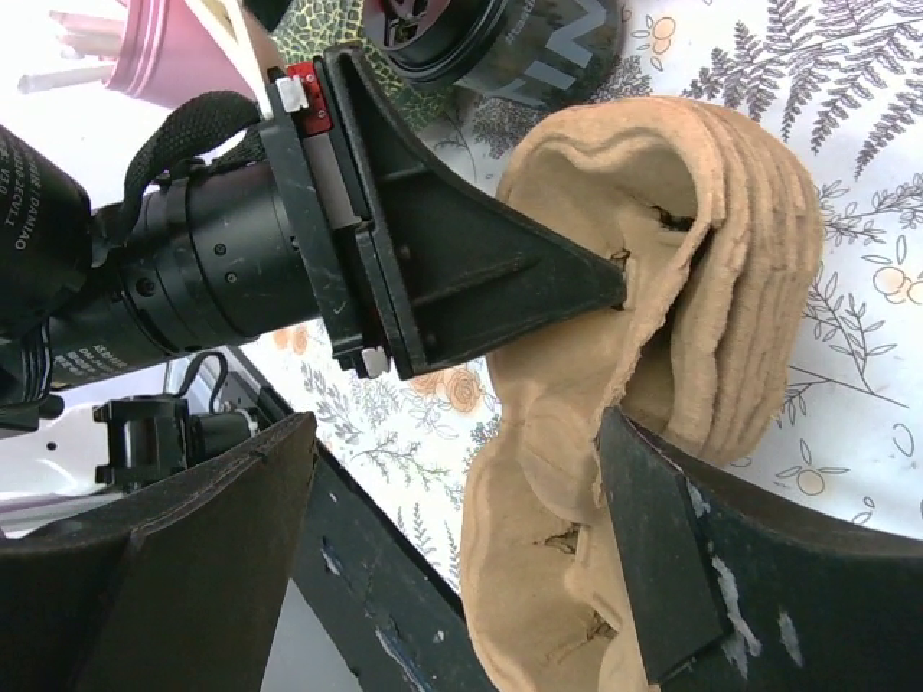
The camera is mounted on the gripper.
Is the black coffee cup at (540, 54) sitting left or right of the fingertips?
Right.
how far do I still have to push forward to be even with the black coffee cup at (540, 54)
Around 168 millimeters.
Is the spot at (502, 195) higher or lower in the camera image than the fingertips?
Higher.
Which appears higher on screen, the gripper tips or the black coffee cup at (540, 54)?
The black coffee cup at (540, 54).
